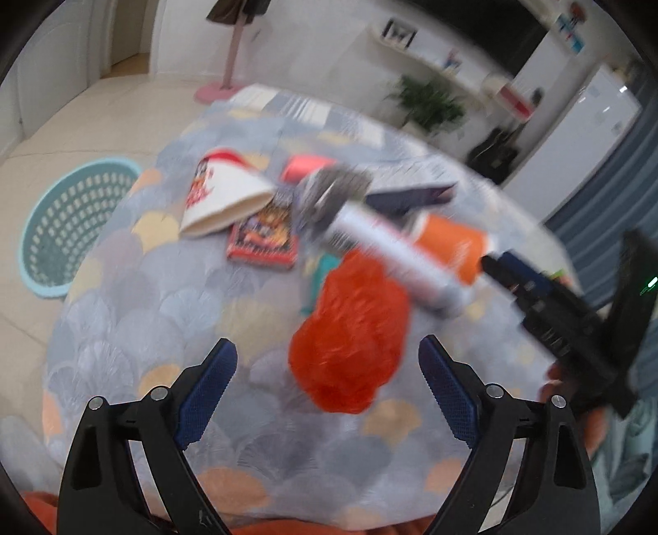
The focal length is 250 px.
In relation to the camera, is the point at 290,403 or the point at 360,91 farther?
the point at 360,91

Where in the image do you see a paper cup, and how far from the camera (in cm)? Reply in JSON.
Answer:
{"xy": [222, 193], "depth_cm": 19.4}

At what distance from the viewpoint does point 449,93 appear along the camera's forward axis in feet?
4.008

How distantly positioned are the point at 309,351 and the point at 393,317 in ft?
0.160

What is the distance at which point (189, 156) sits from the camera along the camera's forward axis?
0.847ft

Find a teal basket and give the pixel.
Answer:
[69, 222]

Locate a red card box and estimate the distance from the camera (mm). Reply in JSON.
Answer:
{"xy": [264, 238], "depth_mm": 214}

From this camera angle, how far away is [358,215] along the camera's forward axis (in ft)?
0.738

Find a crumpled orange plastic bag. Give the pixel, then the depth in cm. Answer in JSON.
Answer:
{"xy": [350, 341], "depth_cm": 12.0}

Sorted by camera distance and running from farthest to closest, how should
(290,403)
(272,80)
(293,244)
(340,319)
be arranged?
(272,80), (293,244), (290,403), (340,319)

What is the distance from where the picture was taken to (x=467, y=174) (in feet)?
1.871

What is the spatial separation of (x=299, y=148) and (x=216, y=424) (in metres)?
0.347

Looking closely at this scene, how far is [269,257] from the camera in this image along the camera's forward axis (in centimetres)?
20.8

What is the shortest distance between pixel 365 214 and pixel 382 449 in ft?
0.684

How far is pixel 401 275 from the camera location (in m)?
0.231

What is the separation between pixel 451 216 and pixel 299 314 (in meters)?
0.325

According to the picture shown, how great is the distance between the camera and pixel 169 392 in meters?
0.067

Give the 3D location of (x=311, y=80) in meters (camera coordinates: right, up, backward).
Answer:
(-0.115, 1.234, -1.282)

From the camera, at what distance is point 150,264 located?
0.591 ft

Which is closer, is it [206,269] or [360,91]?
[206,269]

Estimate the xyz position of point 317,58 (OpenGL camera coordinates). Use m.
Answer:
(-0.075, 1.321, -1.153)
